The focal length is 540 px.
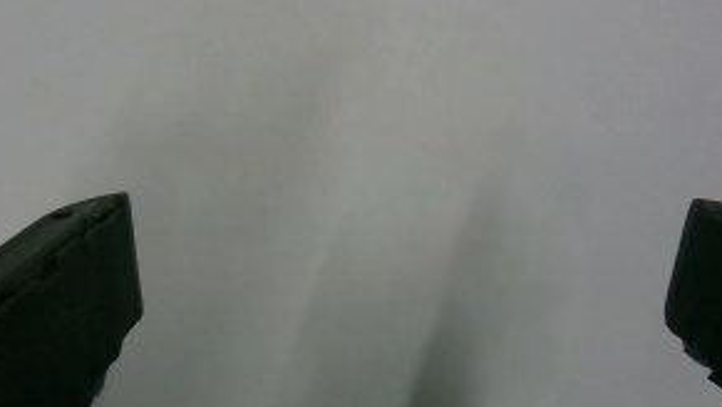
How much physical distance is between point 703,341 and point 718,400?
3.52 inches

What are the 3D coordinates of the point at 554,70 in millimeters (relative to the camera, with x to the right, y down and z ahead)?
(65, -45, 181)

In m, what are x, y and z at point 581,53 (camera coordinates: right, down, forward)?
(0.076, -0.052, 0.185)

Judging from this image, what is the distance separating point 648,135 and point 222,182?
137 millimetres

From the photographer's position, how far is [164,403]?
0.141 metres

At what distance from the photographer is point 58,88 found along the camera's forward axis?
0.167 metres

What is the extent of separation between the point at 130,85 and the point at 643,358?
174 millimetres

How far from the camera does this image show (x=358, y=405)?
0.472 feet

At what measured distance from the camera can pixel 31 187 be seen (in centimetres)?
15.6

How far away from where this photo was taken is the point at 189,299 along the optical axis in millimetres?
150

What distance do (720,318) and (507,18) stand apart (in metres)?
0.135

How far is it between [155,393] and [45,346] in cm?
8.3

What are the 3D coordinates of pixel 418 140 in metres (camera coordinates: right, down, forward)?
(0.018, -0.020, 0.170)

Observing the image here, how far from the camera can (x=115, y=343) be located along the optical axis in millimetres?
82

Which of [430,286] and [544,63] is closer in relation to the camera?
[430,286]

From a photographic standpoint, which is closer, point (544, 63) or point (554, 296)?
point (554, 296)

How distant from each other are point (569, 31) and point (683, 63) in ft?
0.134

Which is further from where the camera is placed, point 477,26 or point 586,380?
point 477,26

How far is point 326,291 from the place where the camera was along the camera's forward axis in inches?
6.02

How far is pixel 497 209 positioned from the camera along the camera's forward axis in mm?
164

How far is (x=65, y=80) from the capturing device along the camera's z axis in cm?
16.8
